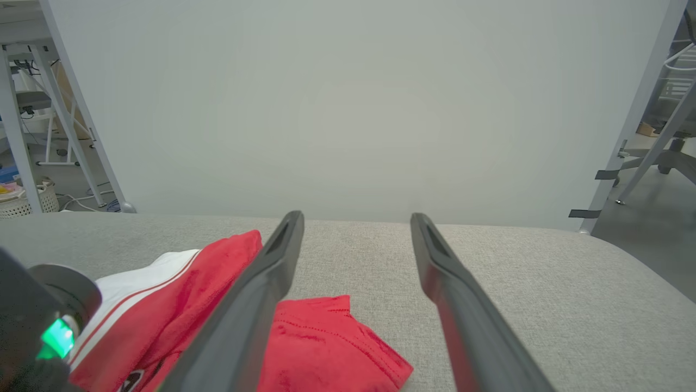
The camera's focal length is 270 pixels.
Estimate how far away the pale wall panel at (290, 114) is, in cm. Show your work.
Physical span ≈ 116.1 cm
Edges: (92, 114), (626, 114)
Apparent span = 626 - 92 = 534 px
Distance from the camera = focal length * physical span / apparent span = 270 * 116.1 / 534 = 58.7 cm
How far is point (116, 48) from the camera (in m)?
0.55
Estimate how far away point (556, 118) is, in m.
0.50
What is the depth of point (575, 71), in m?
0.46
